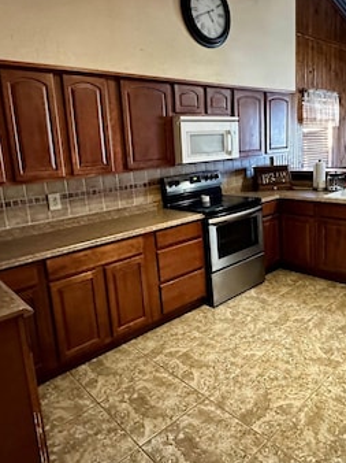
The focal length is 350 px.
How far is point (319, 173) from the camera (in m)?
3.910
